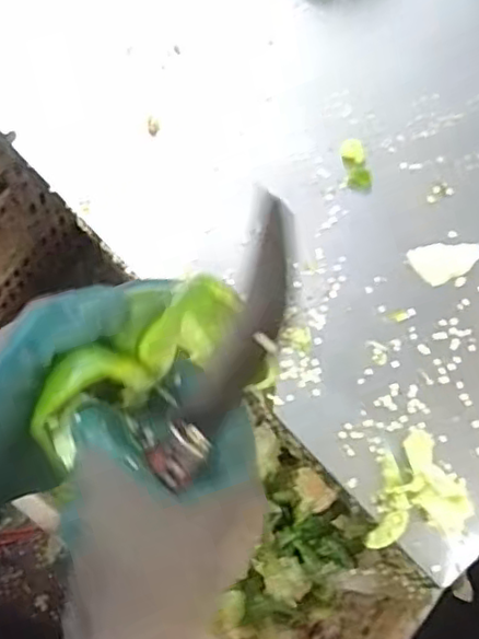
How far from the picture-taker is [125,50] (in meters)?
0.55

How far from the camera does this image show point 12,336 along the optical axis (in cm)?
31.8

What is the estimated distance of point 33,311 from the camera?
324 millimetres

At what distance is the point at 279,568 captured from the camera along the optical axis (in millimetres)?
629

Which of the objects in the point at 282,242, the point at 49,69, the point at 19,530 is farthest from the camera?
the point at 19,530

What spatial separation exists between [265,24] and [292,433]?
0.32 metres

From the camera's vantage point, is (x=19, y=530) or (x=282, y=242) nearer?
(x=282, y=242)

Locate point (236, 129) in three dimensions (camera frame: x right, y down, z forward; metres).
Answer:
(-0.005, -0.135, 0.531)

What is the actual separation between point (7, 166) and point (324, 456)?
0.38 m

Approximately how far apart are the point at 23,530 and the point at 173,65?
0.52 metres

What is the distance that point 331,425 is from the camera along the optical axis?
457mm

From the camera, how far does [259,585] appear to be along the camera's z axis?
2.146 ft

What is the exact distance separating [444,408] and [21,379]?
0.911 ft

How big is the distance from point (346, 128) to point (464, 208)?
0.10 metres

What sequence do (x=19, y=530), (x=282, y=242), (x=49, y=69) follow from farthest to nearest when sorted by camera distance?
(x=19, y=530), (x=49, y=69), (x=282, y=242)

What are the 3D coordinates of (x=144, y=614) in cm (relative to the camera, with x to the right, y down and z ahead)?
(-4.2, 13.0, 28.8)

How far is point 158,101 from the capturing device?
1.760 feet

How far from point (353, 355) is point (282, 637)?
32.8 cm

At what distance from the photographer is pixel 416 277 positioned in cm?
49.6

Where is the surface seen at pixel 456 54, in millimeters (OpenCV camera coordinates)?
(157, -191, 564)

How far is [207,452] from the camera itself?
31.1 centimetres

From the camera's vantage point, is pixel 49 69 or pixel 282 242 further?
pixel 49 69
